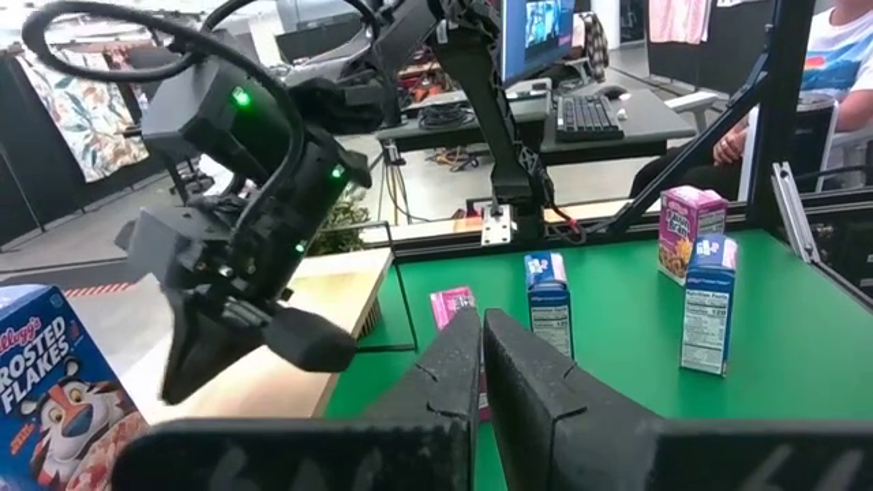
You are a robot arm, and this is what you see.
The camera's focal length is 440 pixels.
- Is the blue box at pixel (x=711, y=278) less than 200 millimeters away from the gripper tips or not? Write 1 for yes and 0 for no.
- 0
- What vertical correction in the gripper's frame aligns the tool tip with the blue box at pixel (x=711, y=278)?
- down: 108 millimeters
